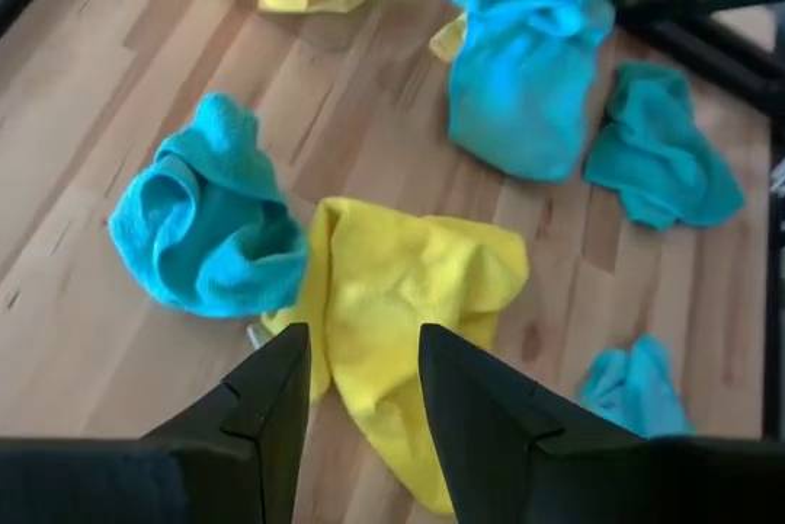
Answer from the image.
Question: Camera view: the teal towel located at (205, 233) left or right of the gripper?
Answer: Left.

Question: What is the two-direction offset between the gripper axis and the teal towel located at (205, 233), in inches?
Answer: 3.3in left, 0.9in down.

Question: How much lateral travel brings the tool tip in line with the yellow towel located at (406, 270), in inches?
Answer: 1.7in right.

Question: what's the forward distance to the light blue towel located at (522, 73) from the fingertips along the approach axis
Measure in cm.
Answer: About 35.4cm.

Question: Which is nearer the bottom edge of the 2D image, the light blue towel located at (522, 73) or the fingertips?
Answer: The fingertips.

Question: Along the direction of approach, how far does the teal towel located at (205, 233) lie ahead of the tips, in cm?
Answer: About 17.6cm.

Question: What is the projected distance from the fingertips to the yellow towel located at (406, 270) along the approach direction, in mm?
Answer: About 209mm.

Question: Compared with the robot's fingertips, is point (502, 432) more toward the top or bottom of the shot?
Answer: Bottom.

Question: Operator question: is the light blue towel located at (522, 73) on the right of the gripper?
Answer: Yes.

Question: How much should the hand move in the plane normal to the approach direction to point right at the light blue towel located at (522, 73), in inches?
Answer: 6.4in right, 2.9in up.

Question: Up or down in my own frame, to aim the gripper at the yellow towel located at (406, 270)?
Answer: Down.

